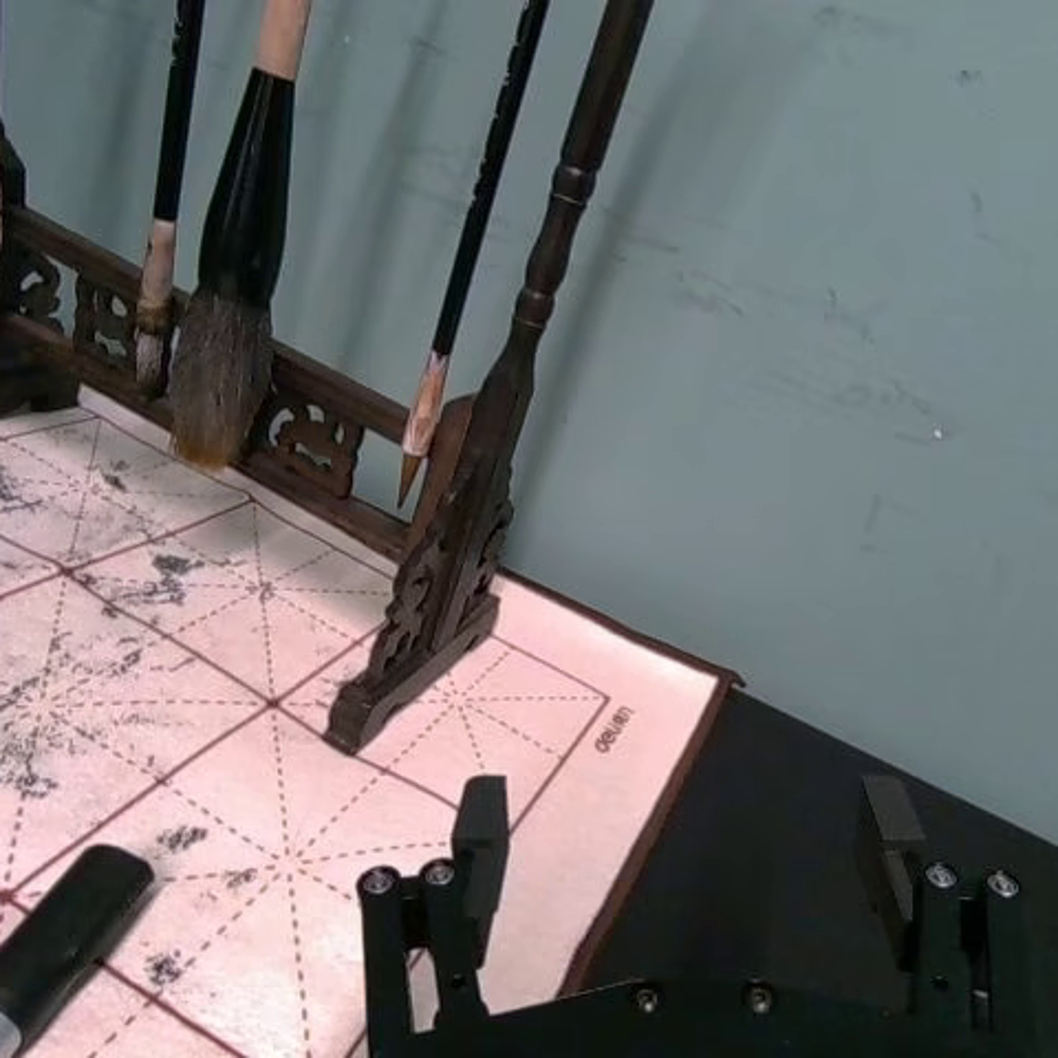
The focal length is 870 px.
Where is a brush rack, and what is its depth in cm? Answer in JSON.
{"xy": [430, 607], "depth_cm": 32.2}
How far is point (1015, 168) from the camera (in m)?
0.34
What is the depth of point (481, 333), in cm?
42.5
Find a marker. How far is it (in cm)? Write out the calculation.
Pixel: (34, 975)
Endpoints: (14, 933), (79, 989)
Size in the image = √((79 - 14)² + (989 - 933)²) = 86 px
Real size ≈ 2.1 cm
Distance from the camera = focal length × real size / size in the image = 870 × 2.1 / 86 = 21.2 cm
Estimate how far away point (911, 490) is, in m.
0.39
